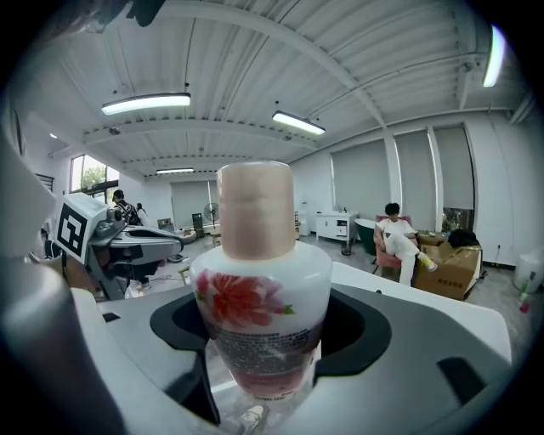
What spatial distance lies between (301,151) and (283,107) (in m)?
2.188

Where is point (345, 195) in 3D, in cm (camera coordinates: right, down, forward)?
(199.9, -58.3, 318.0)

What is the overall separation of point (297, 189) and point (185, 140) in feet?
12.146

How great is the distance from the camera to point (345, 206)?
321.6 centimetres

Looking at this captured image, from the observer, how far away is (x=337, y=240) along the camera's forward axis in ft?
10.670

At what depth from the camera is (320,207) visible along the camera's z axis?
3.823 meters

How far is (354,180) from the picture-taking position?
2911 millimetres

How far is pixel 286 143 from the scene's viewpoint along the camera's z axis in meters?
3.335

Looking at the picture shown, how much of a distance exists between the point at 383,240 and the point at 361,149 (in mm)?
2444

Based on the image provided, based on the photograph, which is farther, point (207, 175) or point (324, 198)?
point (207, 175)

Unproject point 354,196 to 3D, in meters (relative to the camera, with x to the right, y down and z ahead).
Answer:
(2.148, -0.534, 2.962)

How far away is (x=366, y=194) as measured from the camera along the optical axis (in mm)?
2700

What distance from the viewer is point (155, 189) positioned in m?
3.991

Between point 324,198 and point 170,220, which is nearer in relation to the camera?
point 324,198

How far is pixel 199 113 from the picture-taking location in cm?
163.1

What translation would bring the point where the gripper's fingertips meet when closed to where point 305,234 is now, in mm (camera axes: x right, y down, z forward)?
(1077, 508, 3865)

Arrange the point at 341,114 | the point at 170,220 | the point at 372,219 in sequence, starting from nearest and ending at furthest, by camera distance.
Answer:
the point at 341,114 < the point at 372,219 < the point at 170,220

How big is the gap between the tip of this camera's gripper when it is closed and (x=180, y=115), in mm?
2719

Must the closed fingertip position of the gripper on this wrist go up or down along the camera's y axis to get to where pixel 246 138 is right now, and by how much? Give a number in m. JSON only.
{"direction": "up", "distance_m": 2.021}

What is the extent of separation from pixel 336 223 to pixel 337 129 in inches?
90.83

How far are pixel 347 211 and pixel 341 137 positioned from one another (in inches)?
76.61

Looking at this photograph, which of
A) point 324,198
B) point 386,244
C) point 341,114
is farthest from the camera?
point 324,198

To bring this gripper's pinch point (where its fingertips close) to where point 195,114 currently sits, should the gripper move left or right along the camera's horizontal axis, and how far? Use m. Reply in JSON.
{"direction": "left", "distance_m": 1.286}

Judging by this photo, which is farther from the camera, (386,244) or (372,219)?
(372,219)

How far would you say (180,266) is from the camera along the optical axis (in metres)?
2.302

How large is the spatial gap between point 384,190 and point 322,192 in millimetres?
1709

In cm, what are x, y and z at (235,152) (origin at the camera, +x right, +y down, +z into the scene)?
(-110.2, -198.9, 361.4)
